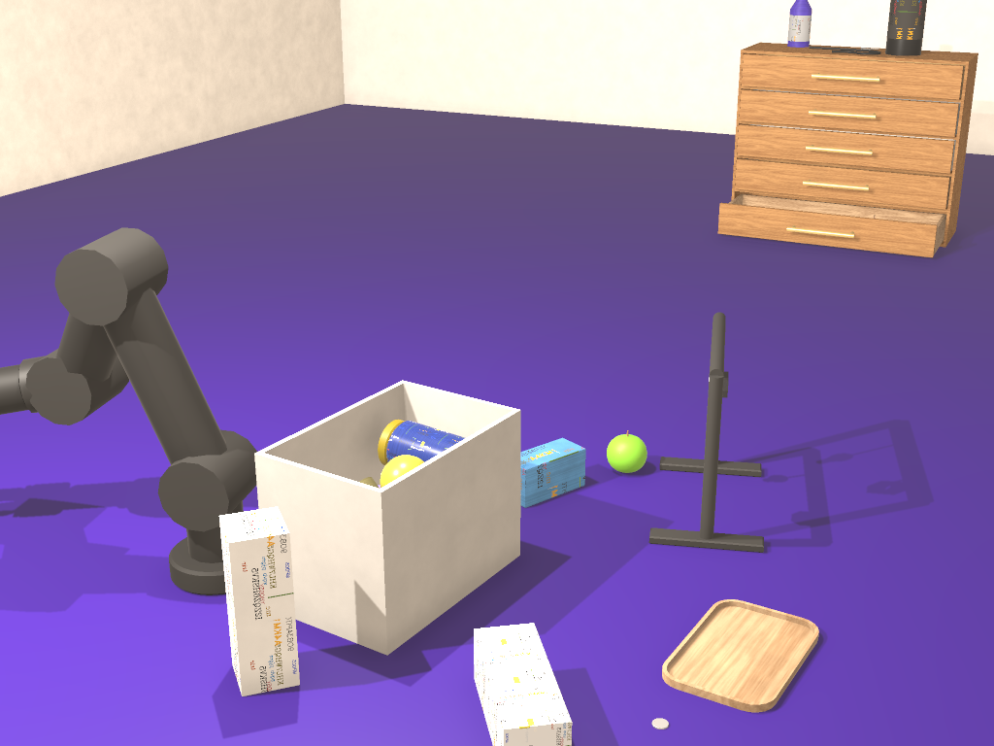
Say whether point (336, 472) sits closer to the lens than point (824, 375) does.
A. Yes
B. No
A. Yes
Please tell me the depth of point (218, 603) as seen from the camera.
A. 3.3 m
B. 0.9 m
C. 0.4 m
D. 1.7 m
D. 1.7 m
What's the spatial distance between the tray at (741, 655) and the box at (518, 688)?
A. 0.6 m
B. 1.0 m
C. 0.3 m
C. 0.3 m
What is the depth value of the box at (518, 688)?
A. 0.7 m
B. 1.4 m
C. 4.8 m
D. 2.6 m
B. 1.4 m
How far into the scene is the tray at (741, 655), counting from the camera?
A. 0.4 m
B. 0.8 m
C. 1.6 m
C. 1.6 m
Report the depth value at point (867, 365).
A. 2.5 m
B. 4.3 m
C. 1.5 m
A. 2.5 m
